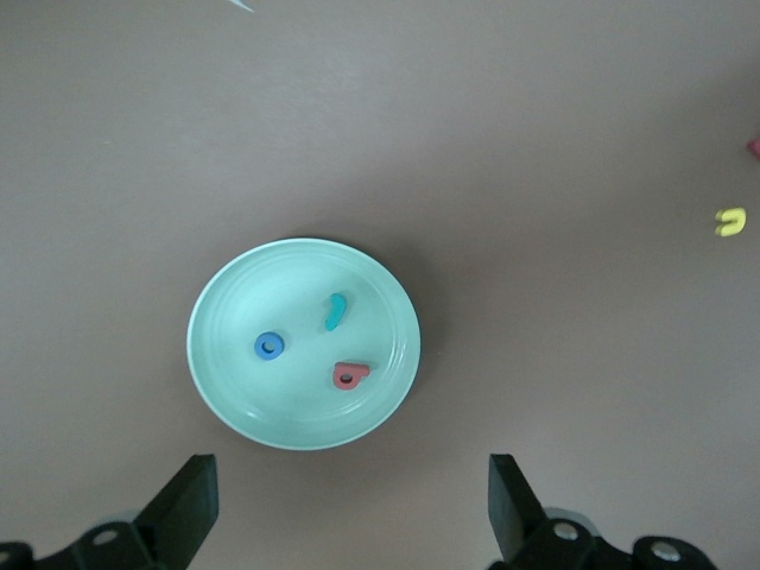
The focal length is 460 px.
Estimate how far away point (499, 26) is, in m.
0.366
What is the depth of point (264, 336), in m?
0.402
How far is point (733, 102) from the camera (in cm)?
40.6
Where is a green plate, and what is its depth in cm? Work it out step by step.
Pixel: (283, 403)
Endpoints: (187, 344), (419, 344)
Span in pixels = 419 - 187 = 232 px
Actual span ≈ 19.7 cm
Distance = focal length · actual span / span in pixels = 460 · 19.7 / 232 = 39.1 cm
